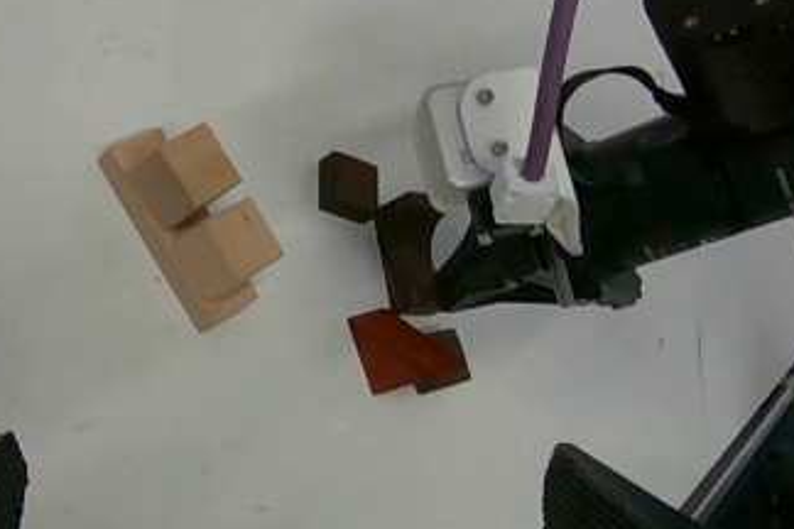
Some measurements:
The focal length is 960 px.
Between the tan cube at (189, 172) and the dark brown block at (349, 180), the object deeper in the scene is the dark brown block.
